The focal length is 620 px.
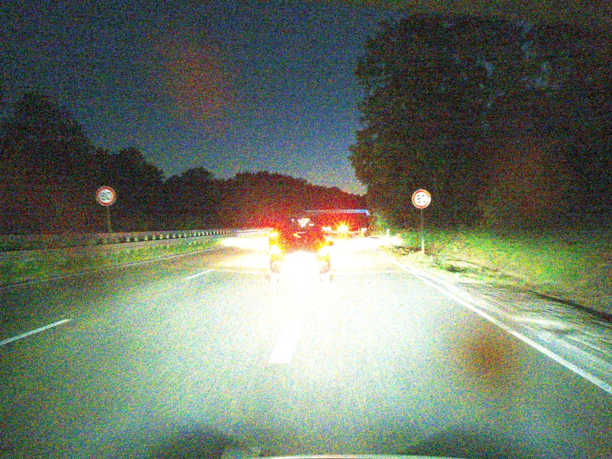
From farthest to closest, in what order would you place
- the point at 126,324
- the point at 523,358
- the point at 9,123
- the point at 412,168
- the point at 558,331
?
the point at 9,123
the point at 412,168
the point at 126,324
the point at 558,331
the point at 523,358

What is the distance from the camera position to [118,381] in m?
6.34

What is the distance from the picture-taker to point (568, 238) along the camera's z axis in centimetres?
2006

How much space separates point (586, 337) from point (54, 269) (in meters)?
15.9

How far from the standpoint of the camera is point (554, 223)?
2254cm

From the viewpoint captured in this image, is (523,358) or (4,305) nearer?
(523,358)

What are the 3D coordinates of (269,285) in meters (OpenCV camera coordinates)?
(-0.96, 1.41, 16.41)

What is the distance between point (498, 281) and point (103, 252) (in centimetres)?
1452

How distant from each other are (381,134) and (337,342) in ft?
106

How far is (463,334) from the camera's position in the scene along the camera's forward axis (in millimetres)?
8942

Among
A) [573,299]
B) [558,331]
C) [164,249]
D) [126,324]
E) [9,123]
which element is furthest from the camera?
[9,123]

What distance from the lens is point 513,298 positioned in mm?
12843

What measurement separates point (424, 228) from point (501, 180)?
10379 mm

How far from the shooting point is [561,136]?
34.9 meters

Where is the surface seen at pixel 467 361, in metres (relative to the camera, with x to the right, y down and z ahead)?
(1.90, 1.47, 7.17)

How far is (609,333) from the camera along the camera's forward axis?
8.46 m

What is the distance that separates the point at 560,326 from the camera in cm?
966

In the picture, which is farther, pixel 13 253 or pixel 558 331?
pixel 13 253

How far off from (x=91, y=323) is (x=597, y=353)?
7.24 meters

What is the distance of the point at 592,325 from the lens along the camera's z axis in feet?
30.2

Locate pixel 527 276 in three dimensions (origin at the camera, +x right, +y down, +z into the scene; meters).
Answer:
(6.75, 1.37, 18.60)

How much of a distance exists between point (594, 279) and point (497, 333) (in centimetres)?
879

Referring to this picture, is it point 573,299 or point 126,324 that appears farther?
point 573,299
